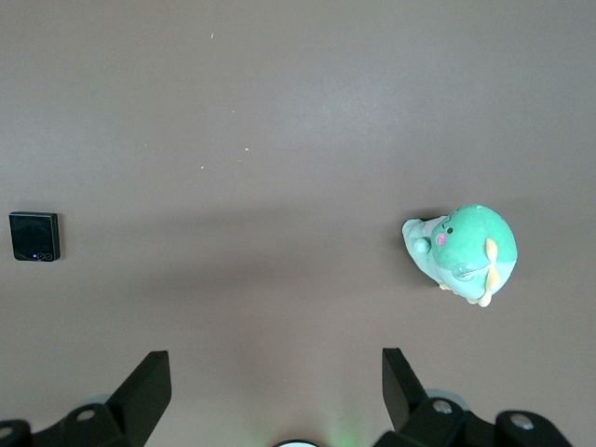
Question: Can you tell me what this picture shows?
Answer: A robot gripper's black fingers reach in over a plain grey-beige surface with a small glossy black square object on the left and a green plush toy on the right.

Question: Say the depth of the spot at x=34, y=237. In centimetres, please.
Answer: Roughly 60.7 cm from the viewpoint.

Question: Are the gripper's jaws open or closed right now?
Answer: Open

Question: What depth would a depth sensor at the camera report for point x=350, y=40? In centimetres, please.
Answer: 55.5 cm.

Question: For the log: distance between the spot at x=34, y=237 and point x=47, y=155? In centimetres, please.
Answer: About 14.2 cm, straight-line.

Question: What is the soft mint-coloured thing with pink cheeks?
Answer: A plush toy

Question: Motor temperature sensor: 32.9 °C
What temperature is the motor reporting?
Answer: The motor is reporting 32.9 °C.

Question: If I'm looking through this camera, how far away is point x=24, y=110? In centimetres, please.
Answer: It's roughly 58.1 cm from the lens.

